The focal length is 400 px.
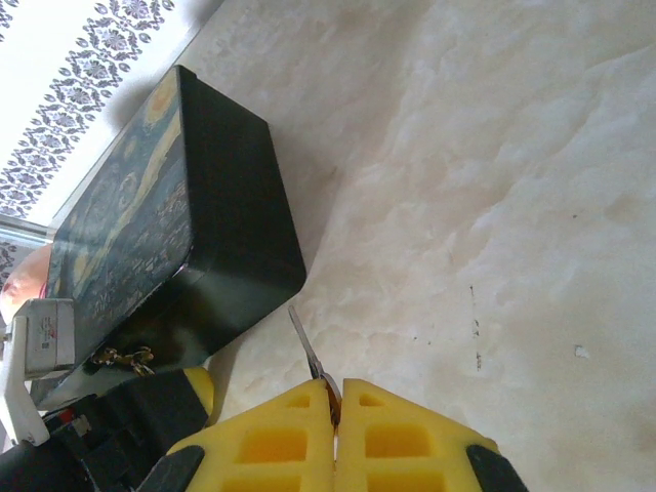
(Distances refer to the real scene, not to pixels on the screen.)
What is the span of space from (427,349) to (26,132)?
0.73m

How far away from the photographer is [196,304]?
24.2 cm

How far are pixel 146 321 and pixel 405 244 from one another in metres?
0.16

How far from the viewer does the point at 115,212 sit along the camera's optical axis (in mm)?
297

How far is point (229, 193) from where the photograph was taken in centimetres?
24.9

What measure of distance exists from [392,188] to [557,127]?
0.09m

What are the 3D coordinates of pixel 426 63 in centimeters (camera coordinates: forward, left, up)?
(24.5, -6.0, 11.4)

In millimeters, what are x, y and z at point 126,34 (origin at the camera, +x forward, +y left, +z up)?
(528, 267, 286)

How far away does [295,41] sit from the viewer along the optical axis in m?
0.35

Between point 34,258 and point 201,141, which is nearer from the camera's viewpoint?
point 201,141

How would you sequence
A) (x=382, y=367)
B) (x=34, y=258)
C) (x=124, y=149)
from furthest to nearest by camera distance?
1. (x=34, y=258)
2. (x=124, y=149)
3. (x=382, y=367)

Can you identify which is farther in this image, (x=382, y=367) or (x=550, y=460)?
(x=382, y=367)

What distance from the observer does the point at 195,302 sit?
0.786 ft

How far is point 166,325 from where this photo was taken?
0.25 metres

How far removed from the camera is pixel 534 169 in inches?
7.23

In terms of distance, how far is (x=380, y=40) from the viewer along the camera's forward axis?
0.28 m

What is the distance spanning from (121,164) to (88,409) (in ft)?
0.60

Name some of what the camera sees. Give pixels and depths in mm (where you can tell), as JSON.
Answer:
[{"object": "painted box", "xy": [174, 237], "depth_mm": 219}, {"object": "padlock", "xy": [123, 359], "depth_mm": 270}, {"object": "key", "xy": [305, 344]}]
